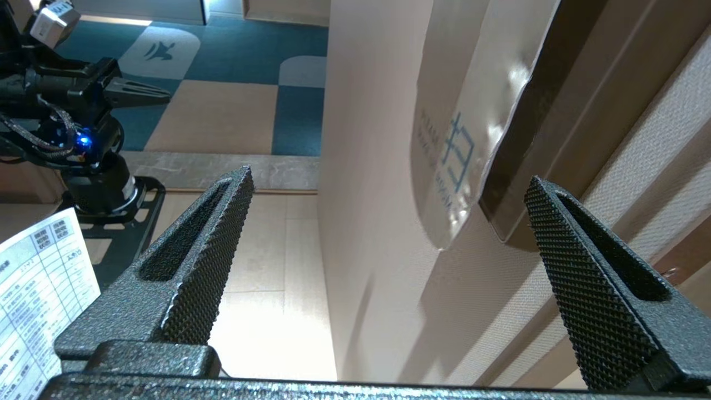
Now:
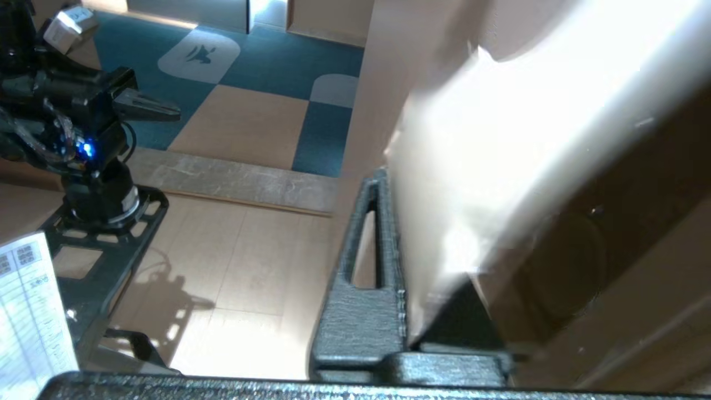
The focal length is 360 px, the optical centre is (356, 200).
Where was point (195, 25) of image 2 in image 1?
[150, 22]
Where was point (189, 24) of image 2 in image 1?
[143, 21]
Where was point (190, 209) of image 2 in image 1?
[177, 203]
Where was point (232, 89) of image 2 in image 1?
[198, 82]
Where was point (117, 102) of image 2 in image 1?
[108, 90]
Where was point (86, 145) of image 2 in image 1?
[83, 137]
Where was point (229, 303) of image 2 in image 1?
[231, 286]
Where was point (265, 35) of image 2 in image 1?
[223, 25]
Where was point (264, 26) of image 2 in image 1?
[221, 15]
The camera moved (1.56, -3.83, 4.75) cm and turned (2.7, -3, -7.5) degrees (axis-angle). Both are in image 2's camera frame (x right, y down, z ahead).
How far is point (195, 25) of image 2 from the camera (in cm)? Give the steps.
Match in image 1: (150, 22)
Lens distortion: small
Corrected for the turn = (150, 22) rotated by (-2.7, 3, 7.5) degrees = (201, 24)
Shift in x = 201 - 195 = 6 px, too small to triangulate
Depth ≈ 257.0 cm
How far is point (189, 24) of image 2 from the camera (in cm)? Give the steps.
Match in image 1: (143, 21)
Lens distortion: small
Corrected for the turn = (143, 21) rotated by (-2.7, 3, 7.5) degrees = (195, 23)
Shift in x = 195 - 189 = 6 px, too small to triangulate
Depth ≈ 256.6 cm
